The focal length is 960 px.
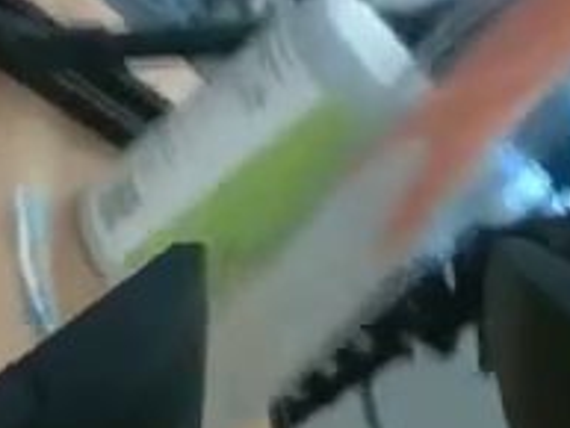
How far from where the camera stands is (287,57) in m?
0.527

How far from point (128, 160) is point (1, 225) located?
9.0cm

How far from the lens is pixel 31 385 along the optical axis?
72 mm

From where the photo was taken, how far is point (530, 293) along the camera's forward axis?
0.308 ft

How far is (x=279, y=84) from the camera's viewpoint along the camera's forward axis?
527mm

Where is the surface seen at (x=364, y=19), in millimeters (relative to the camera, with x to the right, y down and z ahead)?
(47, -115, 556)

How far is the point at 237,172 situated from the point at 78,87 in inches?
7.21

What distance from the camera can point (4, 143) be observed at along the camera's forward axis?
596 millimetres

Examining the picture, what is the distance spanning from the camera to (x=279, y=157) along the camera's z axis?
1.756 ft

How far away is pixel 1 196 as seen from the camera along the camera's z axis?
0.561 metres

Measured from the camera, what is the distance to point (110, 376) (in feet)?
0.241

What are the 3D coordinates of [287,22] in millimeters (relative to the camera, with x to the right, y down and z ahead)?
(2, -111, 542)

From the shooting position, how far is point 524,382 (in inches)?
3.84

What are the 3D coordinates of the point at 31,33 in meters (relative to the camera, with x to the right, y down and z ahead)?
(-0.172, -0.122, 0.637)
